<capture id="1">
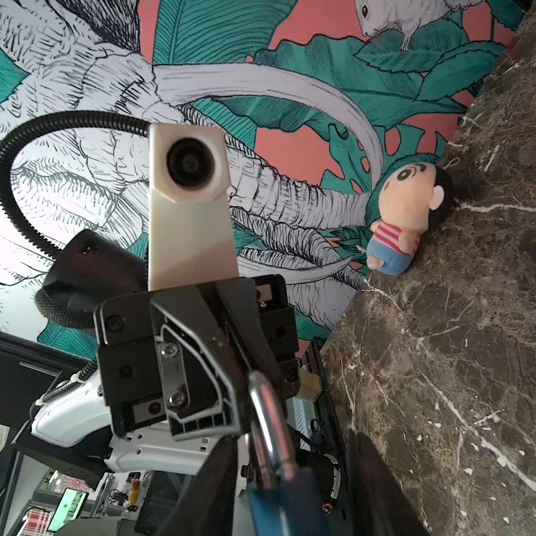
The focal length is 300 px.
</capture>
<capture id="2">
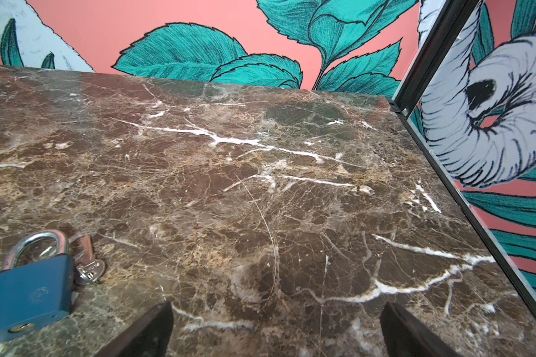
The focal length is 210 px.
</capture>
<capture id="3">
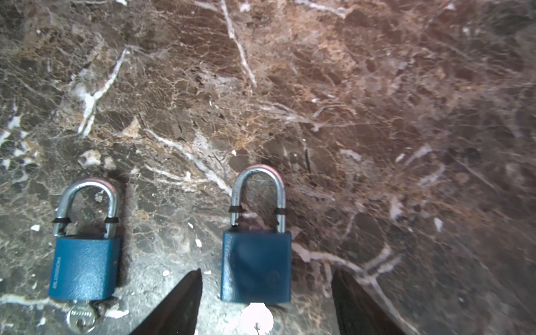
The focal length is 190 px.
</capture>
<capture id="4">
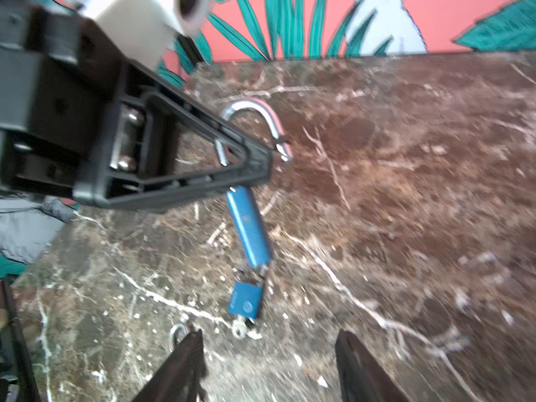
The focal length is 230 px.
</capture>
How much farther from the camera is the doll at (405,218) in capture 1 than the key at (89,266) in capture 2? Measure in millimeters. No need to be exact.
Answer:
302
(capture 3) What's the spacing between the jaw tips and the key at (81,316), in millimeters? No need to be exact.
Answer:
127
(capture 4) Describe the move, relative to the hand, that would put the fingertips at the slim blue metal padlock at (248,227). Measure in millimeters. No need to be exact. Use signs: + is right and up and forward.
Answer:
(-8, 27, 42)
